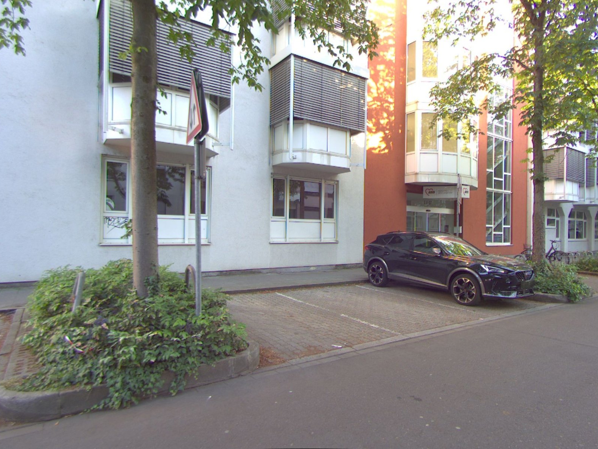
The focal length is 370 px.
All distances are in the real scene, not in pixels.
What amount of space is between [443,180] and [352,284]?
791cm

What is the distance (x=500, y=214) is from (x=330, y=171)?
12.6m

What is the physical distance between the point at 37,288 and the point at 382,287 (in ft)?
24.3

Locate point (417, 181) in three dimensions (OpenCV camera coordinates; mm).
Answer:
(5208, -1790, 15964)

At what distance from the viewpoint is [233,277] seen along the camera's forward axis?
10.0 meters

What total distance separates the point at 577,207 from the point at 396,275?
24037 millimetres

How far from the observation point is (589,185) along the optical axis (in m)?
23.9

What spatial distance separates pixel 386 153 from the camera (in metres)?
14.9

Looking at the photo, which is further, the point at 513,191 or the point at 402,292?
the point at 513,191

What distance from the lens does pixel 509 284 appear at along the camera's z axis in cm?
753

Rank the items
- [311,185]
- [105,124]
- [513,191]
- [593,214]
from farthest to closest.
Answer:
[593,214]
[513,191]
[311,185]
[105,124]

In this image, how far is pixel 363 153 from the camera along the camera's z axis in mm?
14260

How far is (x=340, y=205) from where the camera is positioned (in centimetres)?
1324

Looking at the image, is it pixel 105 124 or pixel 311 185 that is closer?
pixel 105 124

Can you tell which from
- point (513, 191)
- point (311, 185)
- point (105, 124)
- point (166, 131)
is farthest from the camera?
point (513, 191)

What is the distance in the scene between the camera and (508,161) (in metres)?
20.6

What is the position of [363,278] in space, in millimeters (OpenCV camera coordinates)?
(1879, 1531, 10690)

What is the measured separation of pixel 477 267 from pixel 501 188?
14.8 metres

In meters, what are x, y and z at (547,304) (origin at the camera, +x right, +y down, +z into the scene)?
(5.43, 1.68, 7.88)

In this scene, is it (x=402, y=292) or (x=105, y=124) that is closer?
(x=105, y=124)

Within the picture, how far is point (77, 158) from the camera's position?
8771 millimetres

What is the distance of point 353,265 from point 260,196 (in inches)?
176

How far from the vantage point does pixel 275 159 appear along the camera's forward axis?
11.4 m
